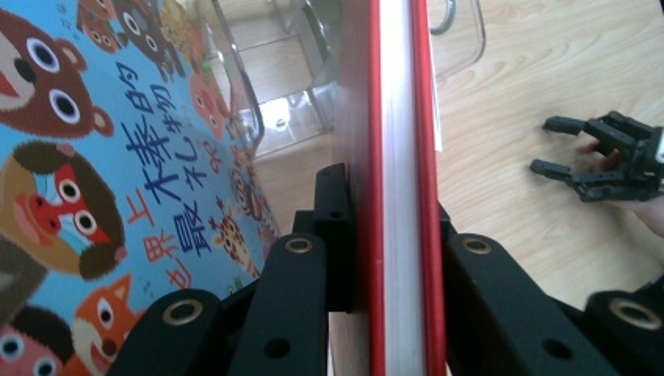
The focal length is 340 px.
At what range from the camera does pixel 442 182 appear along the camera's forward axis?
15.06 inches

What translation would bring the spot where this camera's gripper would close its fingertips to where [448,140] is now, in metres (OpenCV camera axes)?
(0.124, -0.057, 0.277)

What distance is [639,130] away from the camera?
1.230 feet

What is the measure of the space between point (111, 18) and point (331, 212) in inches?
6.67

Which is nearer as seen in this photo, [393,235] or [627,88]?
[393,235]

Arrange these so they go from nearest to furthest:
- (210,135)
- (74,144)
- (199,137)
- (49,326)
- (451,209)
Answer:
(49,326) → (74,144) → (199,137) → (210,135) → (451,209)

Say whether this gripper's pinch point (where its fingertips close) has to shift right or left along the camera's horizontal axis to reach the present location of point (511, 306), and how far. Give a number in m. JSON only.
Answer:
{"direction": "right", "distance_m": 0.020}

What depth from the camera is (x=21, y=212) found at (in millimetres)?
91

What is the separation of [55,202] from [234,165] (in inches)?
6.56

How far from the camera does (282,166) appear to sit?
12.91 inches

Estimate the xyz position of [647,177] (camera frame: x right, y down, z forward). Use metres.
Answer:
(0.335, -0.011, 0.358)

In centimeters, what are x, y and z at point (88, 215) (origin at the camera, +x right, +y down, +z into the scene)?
(-8.0, 0.9, 11.1)

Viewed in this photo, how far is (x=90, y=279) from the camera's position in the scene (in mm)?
103

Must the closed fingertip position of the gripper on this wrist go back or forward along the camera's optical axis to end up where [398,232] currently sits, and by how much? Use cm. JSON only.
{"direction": "back", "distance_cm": 4.6}

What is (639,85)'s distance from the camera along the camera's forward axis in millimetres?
496

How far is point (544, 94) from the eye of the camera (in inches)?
17.21

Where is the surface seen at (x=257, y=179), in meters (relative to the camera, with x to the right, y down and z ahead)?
(-0.069, -0.008, 0.315)

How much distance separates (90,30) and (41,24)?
28 mm

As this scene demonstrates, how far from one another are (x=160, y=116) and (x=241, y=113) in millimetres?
133

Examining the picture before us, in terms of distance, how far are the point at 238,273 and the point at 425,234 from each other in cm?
16.0

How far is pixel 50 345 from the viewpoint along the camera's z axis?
3.37 inches

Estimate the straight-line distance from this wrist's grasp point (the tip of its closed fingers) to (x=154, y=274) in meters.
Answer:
0.09

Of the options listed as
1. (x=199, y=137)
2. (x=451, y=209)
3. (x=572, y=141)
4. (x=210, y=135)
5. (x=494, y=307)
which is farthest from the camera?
(x=572, y=141)

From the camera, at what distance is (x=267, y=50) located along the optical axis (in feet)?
1.08

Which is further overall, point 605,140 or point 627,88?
point 627,88

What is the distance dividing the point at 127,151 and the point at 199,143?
7.5cm

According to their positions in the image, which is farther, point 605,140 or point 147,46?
point 605,140
